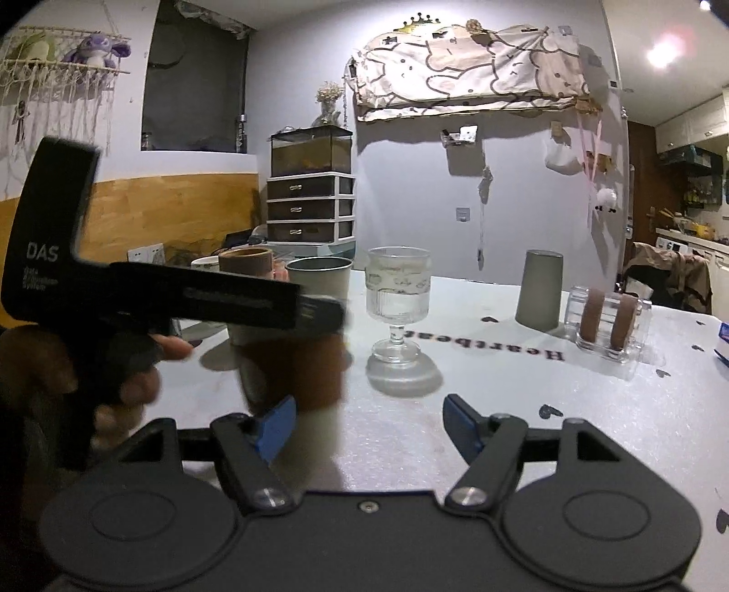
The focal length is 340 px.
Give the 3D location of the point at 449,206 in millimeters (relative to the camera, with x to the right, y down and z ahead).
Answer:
(309, -438, 1282)

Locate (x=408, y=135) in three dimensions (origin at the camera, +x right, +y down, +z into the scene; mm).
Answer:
(145, -738, 1243)

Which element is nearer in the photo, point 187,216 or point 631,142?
point 187,216

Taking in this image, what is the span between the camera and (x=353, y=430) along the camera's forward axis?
0.270m

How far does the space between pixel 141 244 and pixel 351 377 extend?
1.141 m

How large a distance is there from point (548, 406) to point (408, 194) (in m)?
1.201

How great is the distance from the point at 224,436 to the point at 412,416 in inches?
9.02

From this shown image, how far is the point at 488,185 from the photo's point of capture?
1.191 meters

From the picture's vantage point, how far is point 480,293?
2.137 ft

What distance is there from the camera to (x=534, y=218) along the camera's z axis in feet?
3.799

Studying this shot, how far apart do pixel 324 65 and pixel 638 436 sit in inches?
67.52

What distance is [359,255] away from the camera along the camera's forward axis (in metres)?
1.499

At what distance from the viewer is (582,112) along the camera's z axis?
35.71 inches

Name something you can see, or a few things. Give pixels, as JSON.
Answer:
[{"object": "kitchen", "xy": [693, 219]}]

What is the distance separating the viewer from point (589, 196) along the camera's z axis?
1.030 meters

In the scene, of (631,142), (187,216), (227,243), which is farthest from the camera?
(631,142)

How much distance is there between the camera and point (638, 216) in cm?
247.9

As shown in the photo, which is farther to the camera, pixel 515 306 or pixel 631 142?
pixel 631 142
